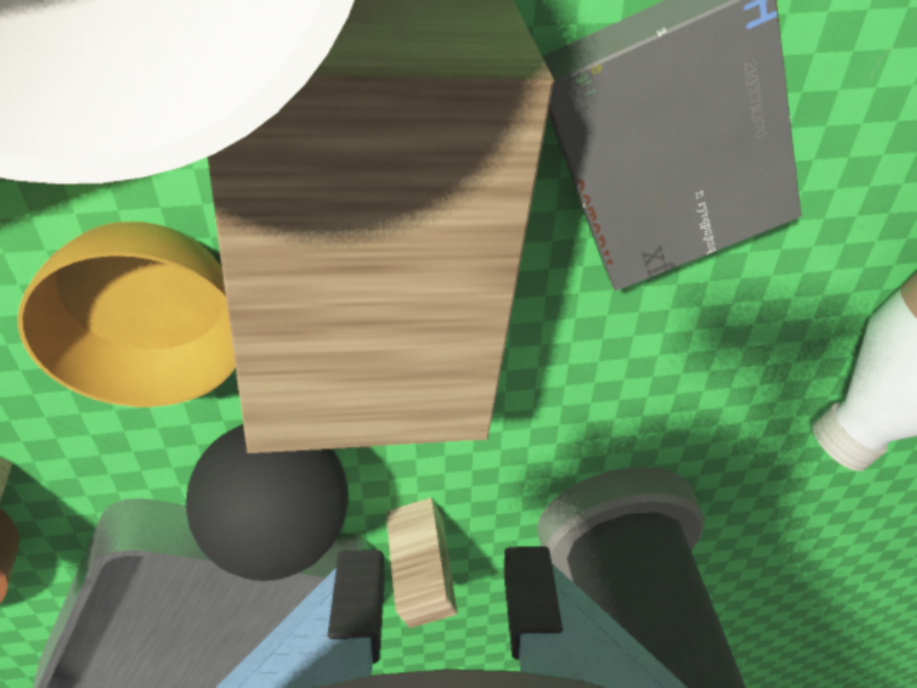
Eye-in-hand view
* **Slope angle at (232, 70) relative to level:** 89 deg
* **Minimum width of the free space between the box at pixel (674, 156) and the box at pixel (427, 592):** 6 in
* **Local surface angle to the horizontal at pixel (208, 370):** 80 deg
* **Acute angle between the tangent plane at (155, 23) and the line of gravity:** 2 deg
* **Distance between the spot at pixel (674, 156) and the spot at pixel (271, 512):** 8 in
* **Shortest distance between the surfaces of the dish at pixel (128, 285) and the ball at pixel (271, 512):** 1 in
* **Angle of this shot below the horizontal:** 45 deg
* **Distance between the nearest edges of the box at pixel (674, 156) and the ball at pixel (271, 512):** 5 in
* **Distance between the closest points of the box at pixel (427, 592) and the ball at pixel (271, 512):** 2 in
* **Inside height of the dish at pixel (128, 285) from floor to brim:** 1 in
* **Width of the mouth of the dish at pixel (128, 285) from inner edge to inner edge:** 3 in
